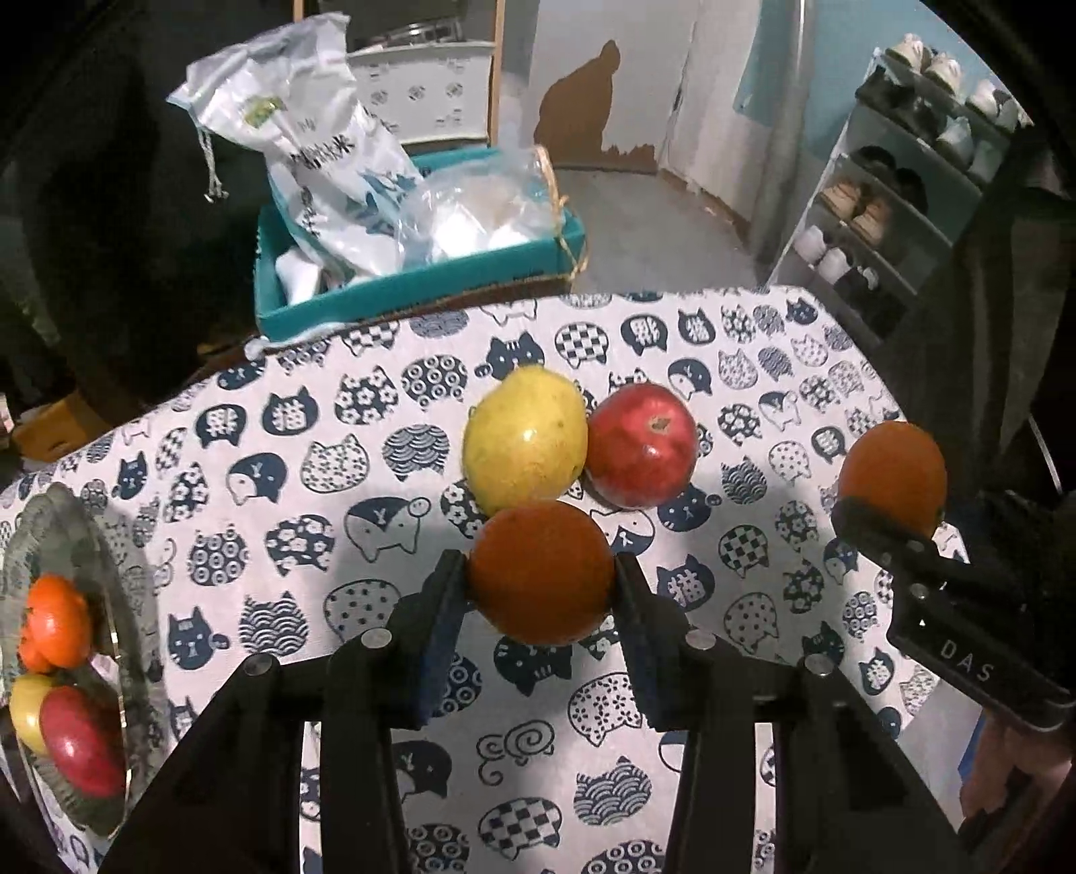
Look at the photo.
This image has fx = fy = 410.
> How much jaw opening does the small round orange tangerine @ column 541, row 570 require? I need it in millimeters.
40 millimeters
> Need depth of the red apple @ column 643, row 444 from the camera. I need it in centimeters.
20.6 centimeters
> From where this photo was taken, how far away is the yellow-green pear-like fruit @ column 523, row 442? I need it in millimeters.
197 millimeters
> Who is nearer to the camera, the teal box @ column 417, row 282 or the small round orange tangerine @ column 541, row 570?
the small round orange tangerine
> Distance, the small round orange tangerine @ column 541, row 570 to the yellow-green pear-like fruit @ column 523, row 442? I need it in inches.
4.0 inches
